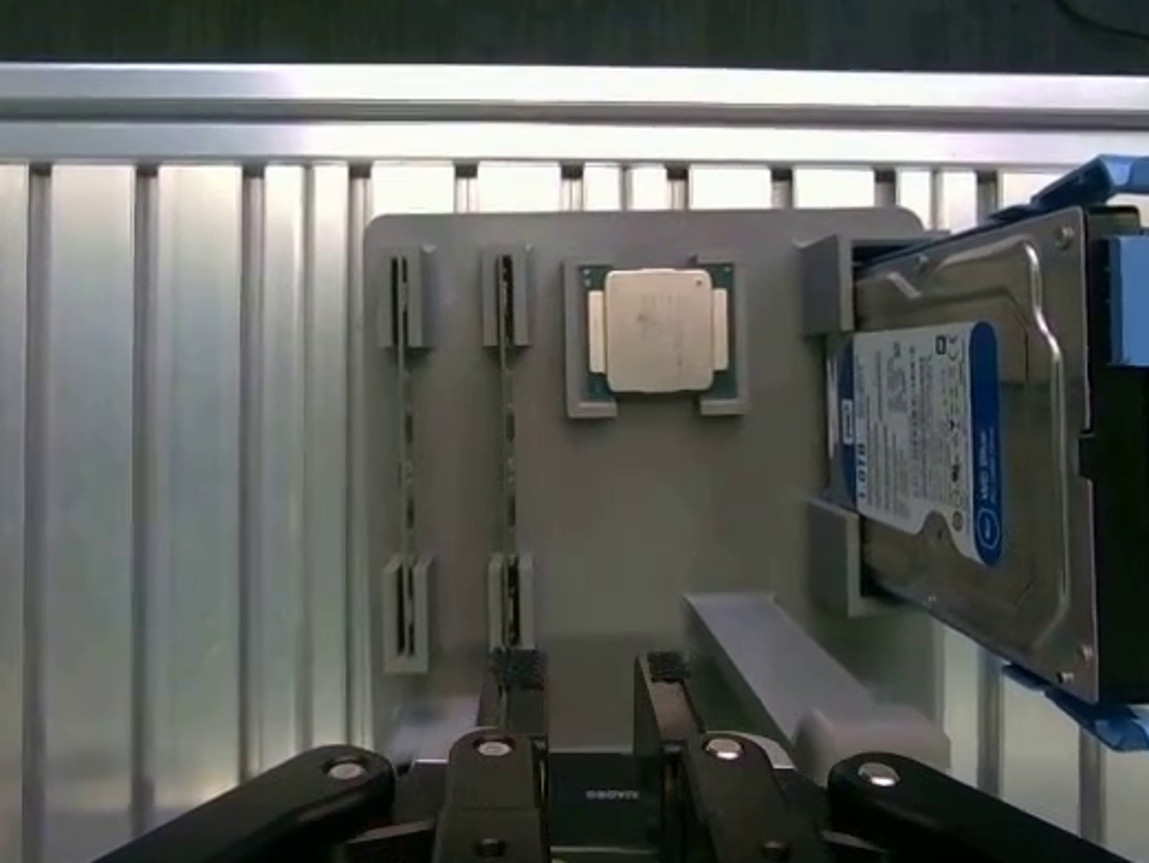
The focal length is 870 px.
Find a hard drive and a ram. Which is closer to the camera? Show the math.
Hard drive: pixel (947, 456), depth ≈ 22.6 cm
Ram: pixel (505, 456), depth ≈ 31.3 cm
Compare the depths: 22.6 < 31.3
Closer: hard drive
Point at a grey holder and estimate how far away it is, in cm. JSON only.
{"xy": [696, 544], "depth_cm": 31.8}
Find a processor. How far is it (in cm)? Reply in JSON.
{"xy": [654, 331], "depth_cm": 30.5}
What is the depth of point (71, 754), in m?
0.318
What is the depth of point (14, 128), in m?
0.322
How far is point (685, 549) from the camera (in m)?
0.317
